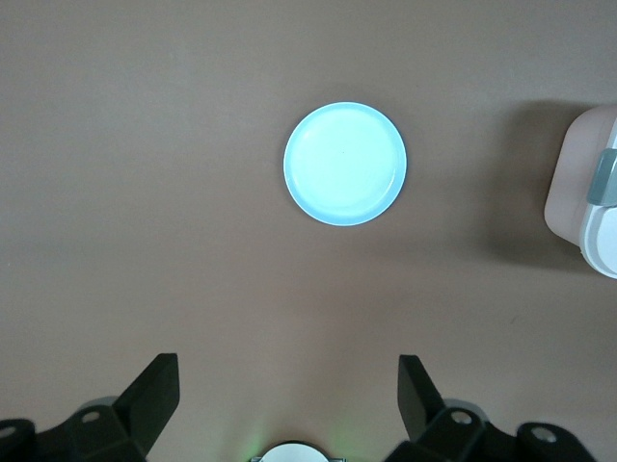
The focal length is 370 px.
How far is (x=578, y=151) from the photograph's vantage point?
1.634 feet

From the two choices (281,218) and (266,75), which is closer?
(266,75)

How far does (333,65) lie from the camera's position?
54.7cm

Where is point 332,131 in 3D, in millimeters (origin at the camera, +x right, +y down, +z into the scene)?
(31, -157, 564)

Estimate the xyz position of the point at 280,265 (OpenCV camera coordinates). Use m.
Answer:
(-0.053, 0.051, 0.628)

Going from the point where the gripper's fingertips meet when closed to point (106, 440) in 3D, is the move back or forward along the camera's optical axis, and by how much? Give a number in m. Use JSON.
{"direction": "back", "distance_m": 0.072}

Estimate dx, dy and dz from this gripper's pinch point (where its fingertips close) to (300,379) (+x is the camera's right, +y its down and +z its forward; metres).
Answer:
(-0.010, 0.203, 0.517)

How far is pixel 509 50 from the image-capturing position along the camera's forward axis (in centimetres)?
53.0

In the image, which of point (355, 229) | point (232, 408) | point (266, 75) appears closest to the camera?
point (266, 75)

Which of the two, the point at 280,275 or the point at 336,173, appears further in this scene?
the point at 280,275

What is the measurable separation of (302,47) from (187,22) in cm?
17.2

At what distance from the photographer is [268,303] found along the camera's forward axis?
2.122ft

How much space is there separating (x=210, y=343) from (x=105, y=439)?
60.9 centimetres

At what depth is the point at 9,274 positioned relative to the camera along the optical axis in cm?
65.6

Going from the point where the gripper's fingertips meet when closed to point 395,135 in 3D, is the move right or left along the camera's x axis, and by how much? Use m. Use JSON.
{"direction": "right", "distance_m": 0.135}

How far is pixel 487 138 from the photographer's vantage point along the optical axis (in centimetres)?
56.1

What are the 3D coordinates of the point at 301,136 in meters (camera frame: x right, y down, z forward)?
(-0.016, -0.150, 0.565)

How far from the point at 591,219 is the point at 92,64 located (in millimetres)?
719

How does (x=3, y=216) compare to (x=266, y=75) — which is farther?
(x=3, y=216)

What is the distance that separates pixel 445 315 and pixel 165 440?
23.31 inches

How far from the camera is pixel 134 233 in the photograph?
2.055 feet

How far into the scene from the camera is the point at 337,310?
644 mm

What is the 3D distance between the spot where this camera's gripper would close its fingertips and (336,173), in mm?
448

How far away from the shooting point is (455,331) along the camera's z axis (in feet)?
2.11

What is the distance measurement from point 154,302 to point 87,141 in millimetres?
289

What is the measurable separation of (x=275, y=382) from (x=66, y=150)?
20.94 inches

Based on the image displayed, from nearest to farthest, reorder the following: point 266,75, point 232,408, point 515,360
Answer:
point 266,75, point 515,360, point 232,408
